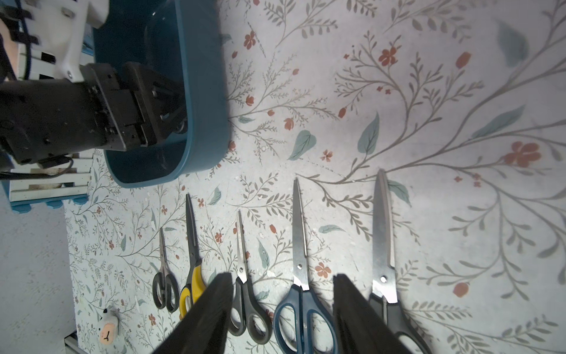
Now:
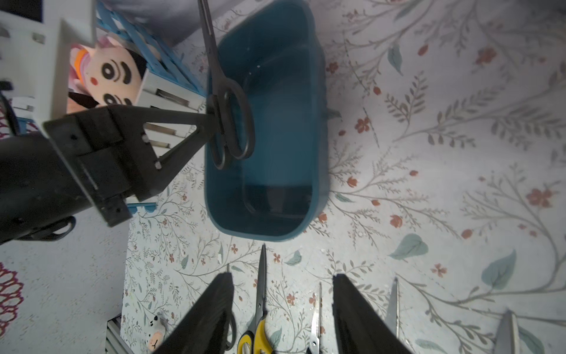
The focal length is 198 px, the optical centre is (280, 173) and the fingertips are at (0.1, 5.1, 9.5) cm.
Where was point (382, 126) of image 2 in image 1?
[265, 36]
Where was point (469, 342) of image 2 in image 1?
[356, 211]
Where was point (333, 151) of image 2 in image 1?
[230, 75]
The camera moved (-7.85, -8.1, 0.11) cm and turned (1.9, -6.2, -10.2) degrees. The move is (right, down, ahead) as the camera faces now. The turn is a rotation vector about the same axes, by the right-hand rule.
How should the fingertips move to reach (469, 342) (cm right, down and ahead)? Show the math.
In image 1: (356, 211)
Lens distortion: small, but non-square pixels can throw off triangulation
Depth by eye ≈ 16.4 cm
Right of the camera ≈ 15.7 cm
Down from the camera ≈ 13.1 cm
Offset = (right, down, depth) - fingertips = (15.7, 13.1, 16.4) - (0.1, 5.1, 9.5) = (15.6, 8.0, 6.9) cm
If I closed now, would that point be between the fingertips? no
